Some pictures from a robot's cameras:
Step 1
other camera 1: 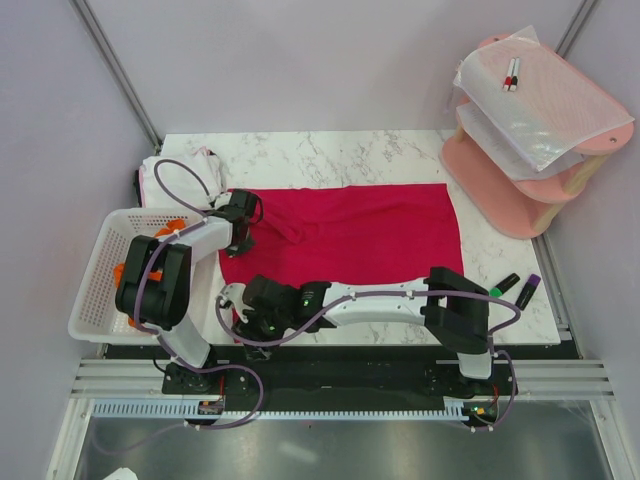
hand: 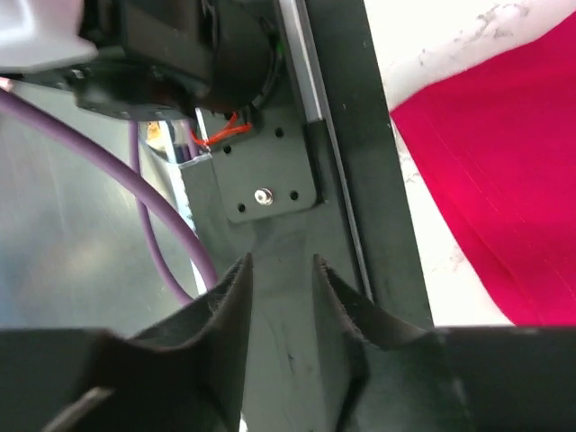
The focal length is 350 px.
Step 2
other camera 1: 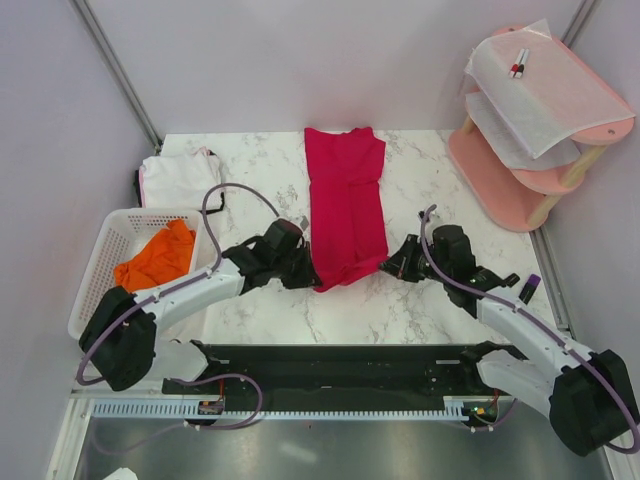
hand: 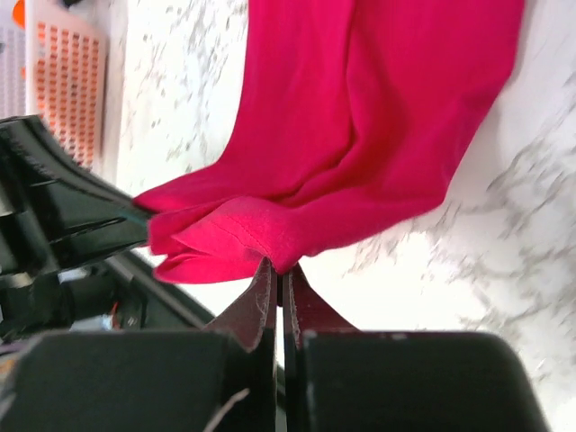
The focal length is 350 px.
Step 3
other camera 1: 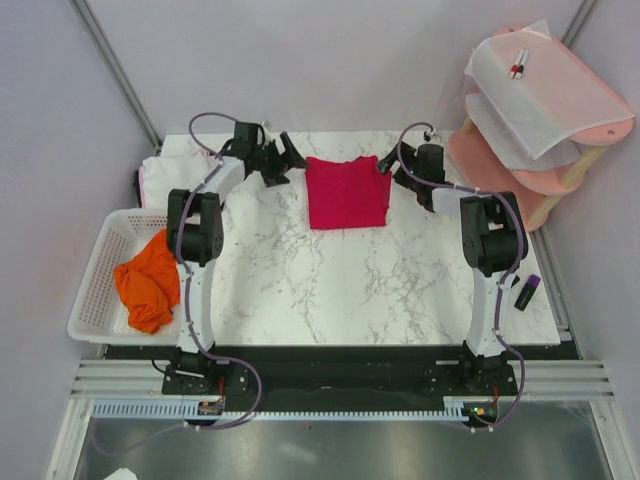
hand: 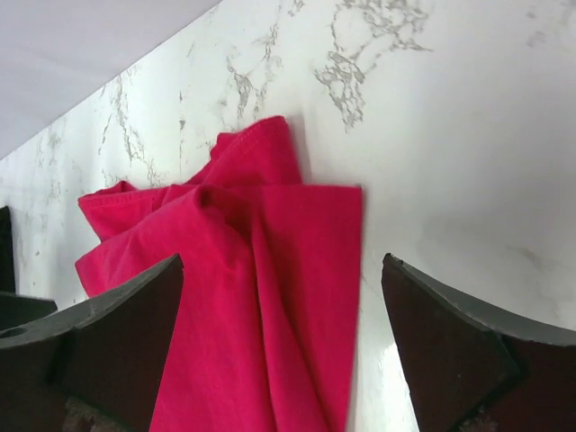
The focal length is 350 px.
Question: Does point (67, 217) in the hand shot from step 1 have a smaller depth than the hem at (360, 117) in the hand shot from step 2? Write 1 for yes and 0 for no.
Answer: 0

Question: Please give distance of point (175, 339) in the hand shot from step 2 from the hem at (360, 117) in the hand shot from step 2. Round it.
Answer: Roughly 0.22 m.

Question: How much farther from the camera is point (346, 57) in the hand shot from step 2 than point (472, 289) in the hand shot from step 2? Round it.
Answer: Roughly 0.03 m.

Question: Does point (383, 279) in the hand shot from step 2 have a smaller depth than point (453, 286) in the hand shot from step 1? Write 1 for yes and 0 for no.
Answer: 0

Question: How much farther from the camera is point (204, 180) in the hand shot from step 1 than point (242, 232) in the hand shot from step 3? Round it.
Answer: 0.06 m.

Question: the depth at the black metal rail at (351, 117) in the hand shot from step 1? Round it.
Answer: Roughly 0.21 m.

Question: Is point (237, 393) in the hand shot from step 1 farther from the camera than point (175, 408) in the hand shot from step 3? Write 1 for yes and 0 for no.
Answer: 0

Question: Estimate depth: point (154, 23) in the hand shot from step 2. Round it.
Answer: Roughly 0.42 m.

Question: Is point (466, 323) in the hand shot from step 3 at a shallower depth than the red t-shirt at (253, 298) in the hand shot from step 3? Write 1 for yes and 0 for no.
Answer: 1

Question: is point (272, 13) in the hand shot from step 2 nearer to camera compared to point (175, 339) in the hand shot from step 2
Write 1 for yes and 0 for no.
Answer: 0

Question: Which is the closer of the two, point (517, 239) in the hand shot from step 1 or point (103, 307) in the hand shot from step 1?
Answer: Point (517, 239) in the hand shot from step 1.

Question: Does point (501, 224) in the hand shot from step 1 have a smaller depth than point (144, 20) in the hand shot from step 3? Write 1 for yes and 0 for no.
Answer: 1

